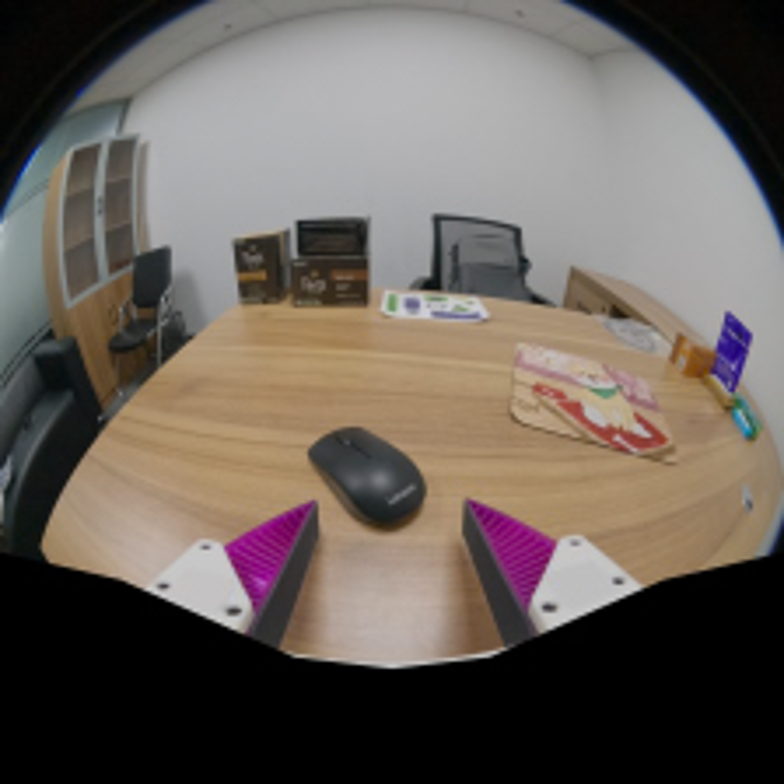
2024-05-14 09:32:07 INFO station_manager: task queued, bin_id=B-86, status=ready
Any idea how far the black computer mouse at (365, 474) is from the large wooden table at (246, 404) (cm)?
18.4
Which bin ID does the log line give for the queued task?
The log line gives the bin ID as B-86.
How wide is the black computer mouse at (365, 474) from the gripper's point of view (cm)?
6.0
Can you tell how far the large wooden table at (246, 404) is from the camera (cm)?
32.2
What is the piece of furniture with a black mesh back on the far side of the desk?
An office chair
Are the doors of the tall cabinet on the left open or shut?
Shut
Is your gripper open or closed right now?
My gripper is open, with a wide gap between its two fingers.
